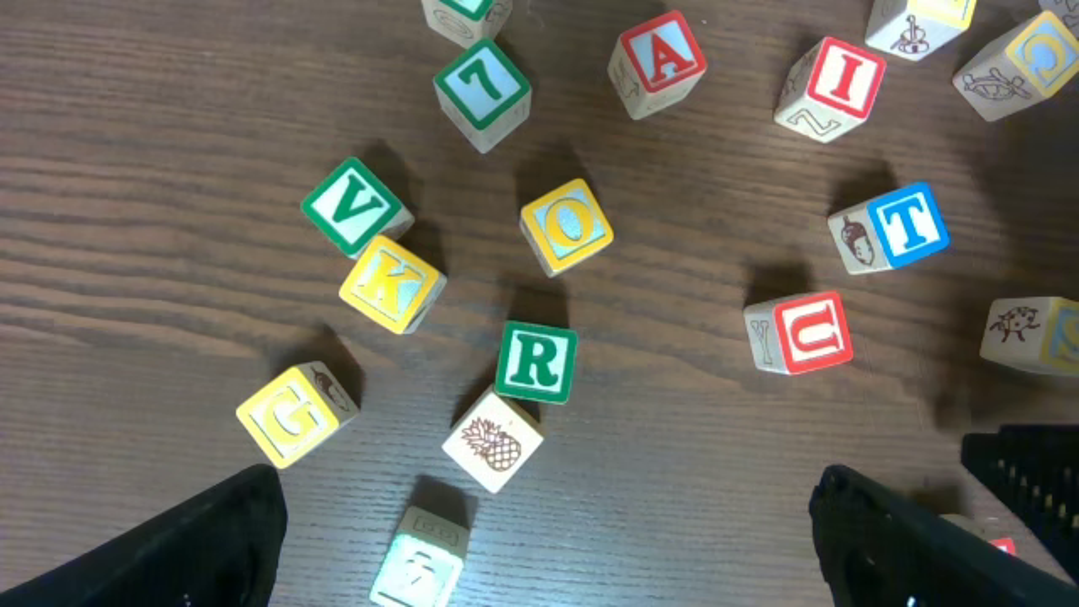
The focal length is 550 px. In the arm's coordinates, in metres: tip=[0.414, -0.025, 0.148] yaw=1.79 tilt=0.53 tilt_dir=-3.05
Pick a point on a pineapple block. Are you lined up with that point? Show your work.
Pineapple block: at (493, 444)
Spot straight below the gripper: (516, 409)
Offset right in the picture ≈ -0.008 m
Offset up in the picture ≈ -0.014 m
Picture right, in the arm's axes = (cos(yaw), sin(yaw)) = (cos(1.79), sin(1.79)) = (-0.217, 0.976)
Picture up, in the arm's axes = (-sin(yaw), cos(yaw)) = (-0.976, -0.217)
Move = offset right × picture right + offset up × picture up = -0.008 × (-0.217, 0.976) + (-0.014) × (-0.976, -0.217) = (0.015, -0.005) m
Target = tip + move = (0.414, -0.025) + (0.015, -0.005) = (0.429, -0.030) m
Length of the move = √(0.015² + (-0.005)²) = 0.016 m
Lined up (within 0.02 m)? 0.016 < 0.02, so yes
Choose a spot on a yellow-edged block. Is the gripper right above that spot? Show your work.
Yellow-edged block: at (567, 230)
Spot straight below the gripper: (516, 409)
Offset right in the picture ≈ 0.020 m
Offset up in the picture ≈ 0.072 m
Picture right, in the arm's axes = (cos(yaw), sin(yaw)) = (cos(1.79), sin(1.79)) = (-0.217, 0.976)
Picture up, in the arm's axes = (-sin(yaw), cos(yaw)) = (-0.976, -0.217)
Move = offset right × picture right + offset up × picture up = 0.020 × (-0.217, 0.976) + 0.072 × (-0.976, -0.217) = (-0.075, 0.004) m
Target = tip + move = (0.414, -0.025) + (-0.075, 0.004) = (0.339, -0.021) m
Length of the move = √((-0.075)² + 0.004²) = 0.075 m
Lined up (within 0.02 m)? 0.075 ≥ 0.02, so no
